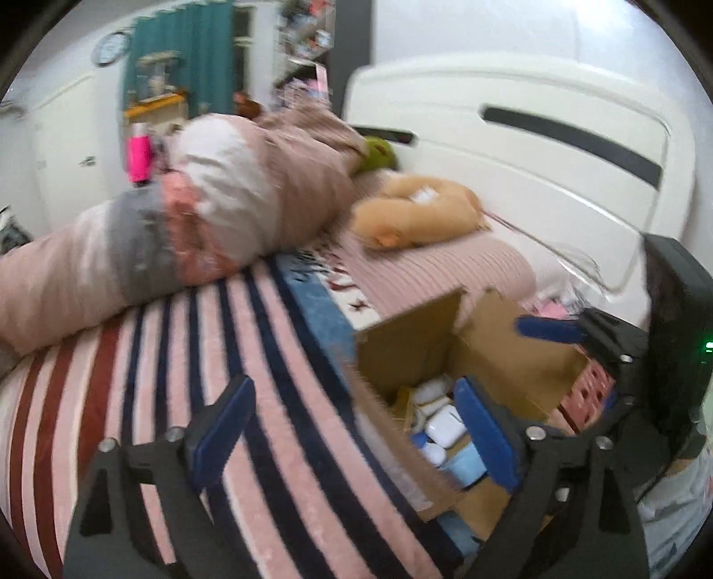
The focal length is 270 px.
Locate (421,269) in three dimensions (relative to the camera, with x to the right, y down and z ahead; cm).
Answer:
(11.3, -5.5, 46.0)

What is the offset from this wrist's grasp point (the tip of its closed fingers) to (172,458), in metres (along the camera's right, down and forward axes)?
(-0.053, 0.011, -0.074)

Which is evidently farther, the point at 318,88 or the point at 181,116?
the point at 181,116

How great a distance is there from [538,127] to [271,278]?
0.76 m

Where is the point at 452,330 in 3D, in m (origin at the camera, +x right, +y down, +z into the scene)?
(0.111, 0.033, 0.300)

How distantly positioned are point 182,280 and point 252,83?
271.8 cm

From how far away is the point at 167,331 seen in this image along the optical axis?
1.467 feet

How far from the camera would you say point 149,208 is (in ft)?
1.40

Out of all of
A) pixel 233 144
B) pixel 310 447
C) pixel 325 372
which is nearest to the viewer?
pixel 310 447

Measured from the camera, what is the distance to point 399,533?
213 mm

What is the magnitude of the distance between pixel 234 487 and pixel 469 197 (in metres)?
0.73

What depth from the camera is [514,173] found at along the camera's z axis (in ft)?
1.89

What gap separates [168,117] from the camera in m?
1.69

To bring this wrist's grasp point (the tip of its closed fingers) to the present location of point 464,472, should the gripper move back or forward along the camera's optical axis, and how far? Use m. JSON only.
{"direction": "forward", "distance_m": 0.070}

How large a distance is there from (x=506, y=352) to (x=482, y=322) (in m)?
0.04

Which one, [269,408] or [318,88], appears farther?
[318,88]

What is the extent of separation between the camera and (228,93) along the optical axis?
6.051ft

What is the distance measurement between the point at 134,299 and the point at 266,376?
38.2 centimetres

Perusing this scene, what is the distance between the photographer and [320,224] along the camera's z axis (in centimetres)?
67.4

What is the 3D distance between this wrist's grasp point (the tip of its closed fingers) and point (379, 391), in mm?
173

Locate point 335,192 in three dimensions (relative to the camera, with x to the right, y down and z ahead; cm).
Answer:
(-4.7, -25.5, 60.4)

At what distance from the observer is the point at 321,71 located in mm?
1274

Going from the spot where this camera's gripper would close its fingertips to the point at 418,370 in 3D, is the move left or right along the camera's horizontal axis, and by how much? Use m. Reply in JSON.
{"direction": "right", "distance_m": 0.074}

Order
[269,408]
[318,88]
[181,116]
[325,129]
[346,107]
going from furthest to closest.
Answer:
[181,116], [318,88], [346,107], [325,129], [269,408]

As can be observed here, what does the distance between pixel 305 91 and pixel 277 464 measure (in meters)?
2.25

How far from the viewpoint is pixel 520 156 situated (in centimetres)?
54.2
